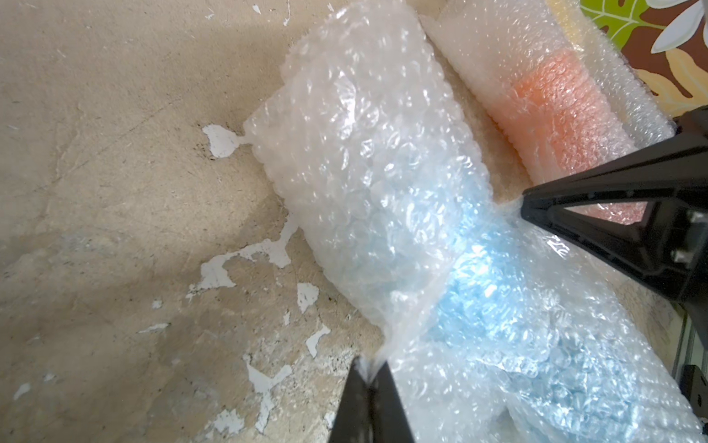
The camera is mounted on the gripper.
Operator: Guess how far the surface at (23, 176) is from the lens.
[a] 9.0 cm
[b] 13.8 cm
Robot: [b]
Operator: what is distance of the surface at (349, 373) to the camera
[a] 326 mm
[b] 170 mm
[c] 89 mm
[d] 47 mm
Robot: [c]
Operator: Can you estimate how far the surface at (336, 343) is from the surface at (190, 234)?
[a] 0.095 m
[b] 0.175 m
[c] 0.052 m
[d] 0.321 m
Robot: [a]
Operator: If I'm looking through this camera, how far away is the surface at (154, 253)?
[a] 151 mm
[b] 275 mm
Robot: [a]
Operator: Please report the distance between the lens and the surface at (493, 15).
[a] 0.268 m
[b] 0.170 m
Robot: [a]
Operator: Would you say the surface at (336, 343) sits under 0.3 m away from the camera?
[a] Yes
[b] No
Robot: [a]
